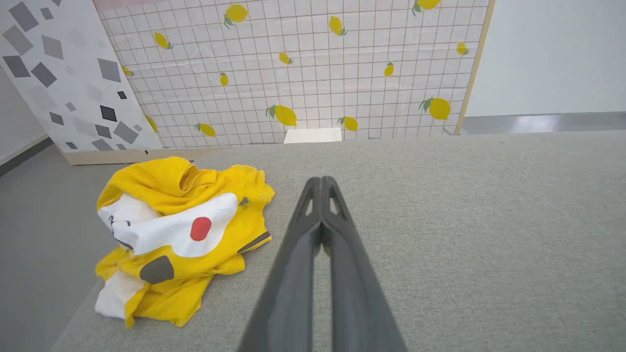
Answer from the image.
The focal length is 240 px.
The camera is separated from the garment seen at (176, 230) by 21.4 cm.
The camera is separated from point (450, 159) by 37.2 cm.
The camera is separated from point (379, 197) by 31.3 cm.
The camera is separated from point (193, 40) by 80.7 cm.
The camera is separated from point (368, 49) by 79.9 cm.
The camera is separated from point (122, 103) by 95.8 cm.
